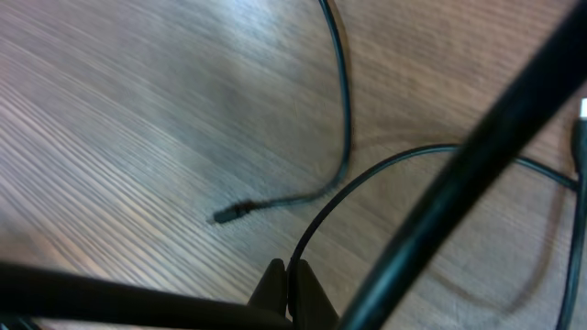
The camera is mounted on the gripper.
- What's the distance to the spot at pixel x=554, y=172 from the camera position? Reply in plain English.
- About 4.7 inches.
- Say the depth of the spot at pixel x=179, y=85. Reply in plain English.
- About 7.2 inches.
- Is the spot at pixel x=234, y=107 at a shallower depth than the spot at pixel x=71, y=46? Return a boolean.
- true
